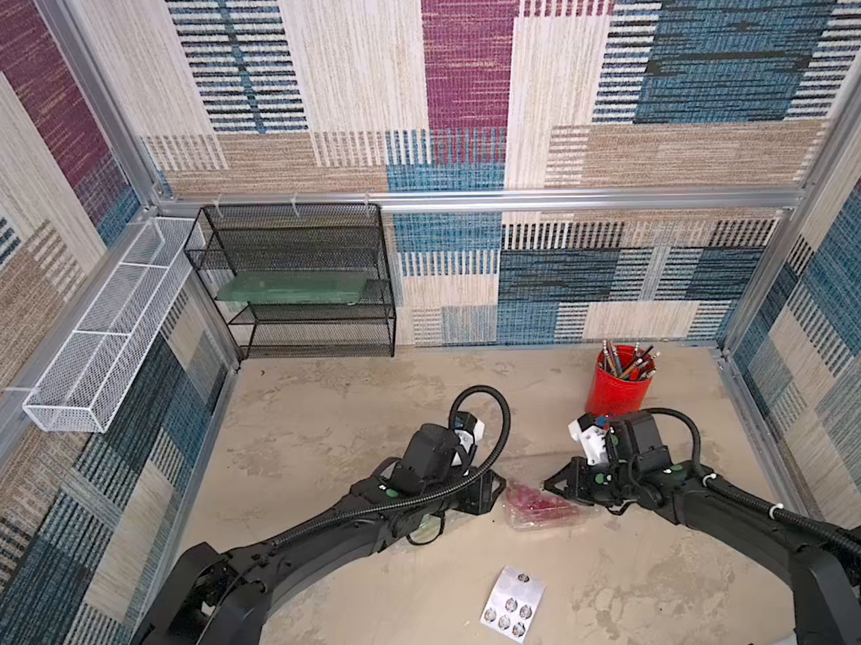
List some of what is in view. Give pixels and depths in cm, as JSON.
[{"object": "black wire mesh shelf", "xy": [306, 282], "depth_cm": 100.8}, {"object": "white wire mesh basket", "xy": [77, 397], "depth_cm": 70.4}, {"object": "pencils in red cup", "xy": [642, 366], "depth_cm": 98.5}, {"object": "green mat on shelf", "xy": [252, 287], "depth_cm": 99.3}]
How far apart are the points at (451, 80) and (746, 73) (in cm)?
46.5
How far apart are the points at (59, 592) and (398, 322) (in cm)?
77.0
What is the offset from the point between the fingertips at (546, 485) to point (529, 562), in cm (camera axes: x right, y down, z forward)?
-2.7, 13.7, 1.6
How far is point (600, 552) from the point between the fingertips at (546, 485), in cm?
16.2
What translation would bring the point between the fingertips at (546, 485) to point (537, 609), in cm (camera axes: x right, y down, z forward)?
-2.2, 19.2, -5.0
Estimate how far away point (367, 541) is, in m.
0.575
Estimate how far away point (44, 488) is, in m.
0.705
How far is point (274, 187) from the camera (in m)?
0.947
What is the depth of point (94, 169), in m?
0.814
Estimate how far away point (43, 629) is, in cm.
70.0
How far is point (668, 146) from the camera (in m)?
0.906
